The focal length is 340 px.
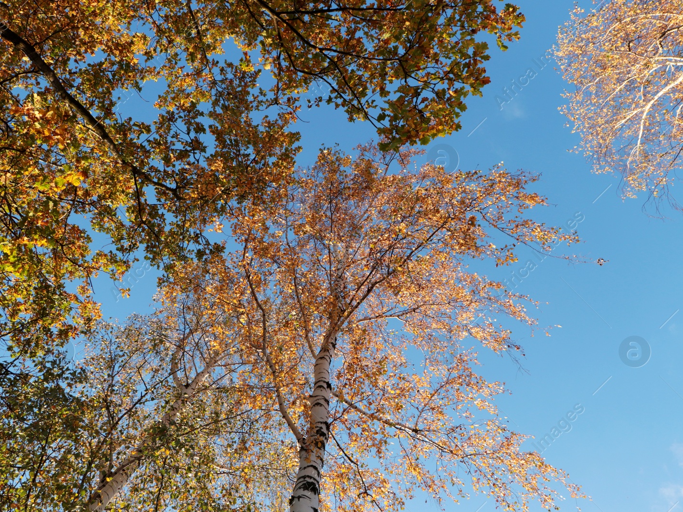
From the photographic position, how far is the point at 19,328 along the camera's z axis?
21.3ft

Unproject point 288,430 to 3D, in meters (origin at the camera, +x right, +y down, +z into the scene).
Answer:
(-1.37, 4.54, 8.73)

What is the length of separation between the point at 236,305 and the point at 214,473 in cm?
328

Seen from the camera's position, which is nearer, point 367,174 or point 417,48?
point 417,48

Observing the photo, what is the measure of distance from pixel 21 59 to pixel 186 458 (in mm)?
8339

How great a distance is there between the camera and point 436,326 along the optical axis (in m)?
9.45

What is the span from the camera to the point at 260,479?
313 inches

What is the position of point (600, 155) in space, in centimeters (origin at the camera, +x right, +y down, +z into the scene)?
(937, -364, 1197)

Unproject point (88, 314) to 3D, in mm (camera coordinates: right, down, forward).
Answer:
(-5372, 1247, 7223)

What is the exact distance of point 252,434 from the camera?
23.9ft

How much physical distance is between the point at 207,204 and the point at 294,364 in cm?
446

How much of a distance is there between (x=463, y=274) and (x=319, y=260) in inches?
175

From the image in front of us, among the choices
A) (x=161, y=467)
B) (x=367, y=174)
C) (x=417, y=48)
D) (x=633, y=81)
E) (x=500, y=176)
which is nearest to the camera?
(x=417, y=48)

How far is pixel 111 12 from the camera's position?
6304mm

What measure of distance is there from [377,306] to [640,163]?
10011 mm

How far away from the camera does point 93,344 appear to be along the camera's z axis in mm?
9258

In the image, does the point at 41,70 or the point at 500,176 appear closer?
the point at 41,70

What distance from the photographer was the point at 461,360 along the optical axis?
8230 millimetres

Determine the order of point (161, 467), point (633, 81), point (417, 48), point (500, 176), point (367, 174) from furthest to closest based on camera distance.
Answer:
point (633, 81) > point (367, 174) > point (500, 176) > point (161, 467) > point (417, 48)

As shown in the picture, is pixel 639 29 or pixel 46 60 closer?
pixel 46 60

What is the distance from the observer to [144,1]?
6486 mm

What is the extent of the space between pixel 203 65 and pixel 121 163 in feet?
8.05

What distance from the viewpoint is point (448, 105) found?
362 centimetres
